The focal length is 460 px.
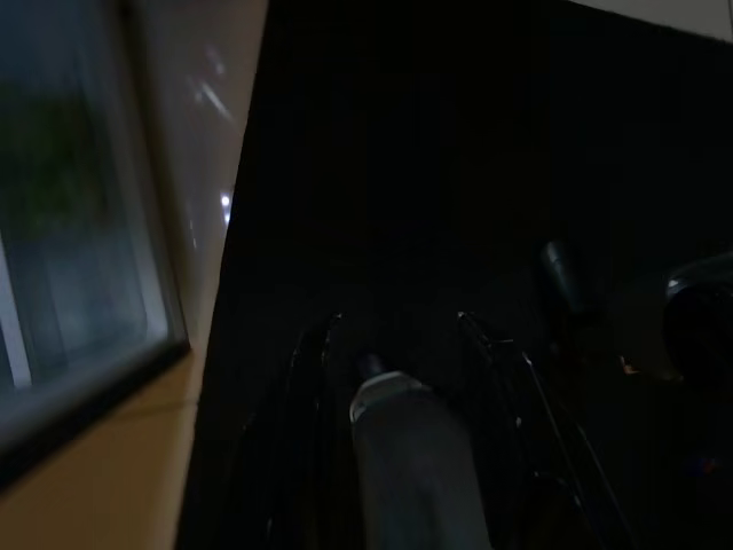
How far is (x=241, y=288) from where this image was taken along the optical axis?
0.637 meters

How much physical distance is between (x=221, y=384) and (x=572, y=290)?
1.688 ft

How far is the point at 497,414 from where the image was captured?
0.254ft

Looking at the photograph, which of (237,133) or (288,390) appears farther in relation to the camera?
(237,133)

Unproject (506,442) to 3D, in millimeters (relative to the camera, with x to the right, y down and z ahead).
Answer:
(22, 27, 74)

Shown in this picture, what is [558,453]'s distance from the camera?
0.226 ft

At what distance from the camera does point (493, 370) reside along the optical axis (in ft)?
0.268

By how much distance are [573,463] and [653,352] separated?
0.304 metres

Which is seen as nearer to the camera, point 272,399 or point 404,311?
point 272,399

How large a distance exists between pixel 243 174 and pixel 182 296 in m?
0.189

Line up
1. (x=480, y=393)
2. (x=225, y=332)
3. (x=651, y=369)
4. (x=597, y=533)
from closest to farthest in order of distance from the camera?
(x=597, y=533)
(x=480, y=393)
(x=651, y=369)
(x=225, y=332)

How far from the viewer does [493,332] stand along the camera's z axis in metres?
0.092

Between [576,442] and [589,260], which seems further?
[589,260]

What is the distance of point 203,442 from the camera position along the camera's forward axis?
2.078 feet

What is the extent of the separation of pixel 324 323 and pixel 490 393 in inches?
1.65

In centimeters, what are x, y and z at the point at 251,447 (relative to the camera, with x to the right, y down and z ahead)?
(-1.8, 2.6, 7.0)

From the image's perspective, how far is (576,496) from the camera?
0.063m

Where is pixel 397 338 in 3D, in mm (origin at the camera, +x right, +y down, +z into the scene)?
(41, 86, 646)

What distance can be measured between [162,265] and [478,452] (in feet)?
1.830

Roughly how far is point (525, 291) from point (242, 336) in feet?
1.337

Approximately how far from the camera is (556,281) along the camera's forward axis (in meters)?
0.656

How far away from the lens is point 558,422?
0.241ft

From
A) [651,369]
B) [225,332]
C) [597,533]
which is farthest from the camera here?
[225,332]
